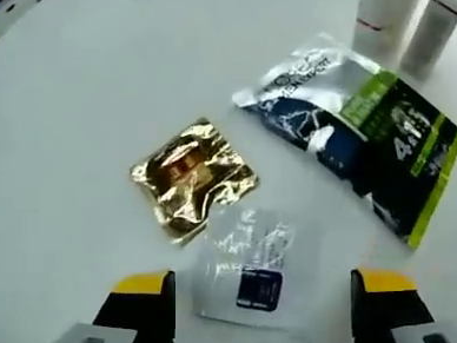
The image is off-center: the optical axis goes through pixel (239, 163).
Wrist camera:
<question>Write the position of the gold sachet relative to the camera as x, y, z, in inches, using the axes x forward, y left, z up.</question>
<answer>5.9, 1.5, -0.3</answer>
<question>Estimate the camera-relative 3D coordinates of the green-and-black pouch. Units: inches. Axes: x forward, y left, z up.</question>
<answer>6.2, -2.7, 0.9</answer>
